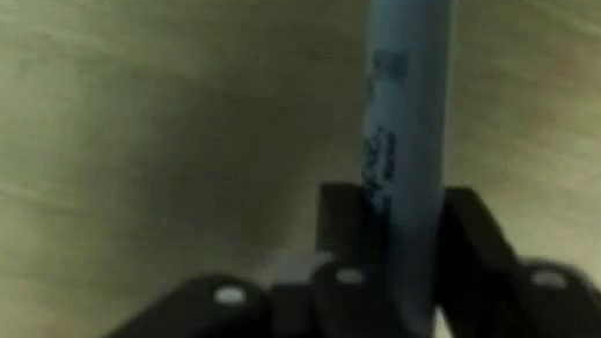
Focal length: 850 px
**does the marker located at (x=410, y=46) exceed 30 cm in distance from the camera
(Y/N)**
N

**Distance from camera: which is greater, the point at (x=427, y=30) or the point at (x=277, y=35)? Answer in a sentence.**
Of the point at (x=427, y=30) and the point at (x=277, y=35), the camera is farther from the point at (x=277, y=35).

**How far off is the point at (x=354, y=17) from whoever took this picture? Answer in a sentence.**
Measured from the camera, the point at (x=354, y=17) is 29.5 cm away.

**Checking: how far is the point at (x=535, y=195) from my camera right now? Answer in a sentence.**
The z-distance from the camera to the point at (x=535, y=195) is 34.4 cm.

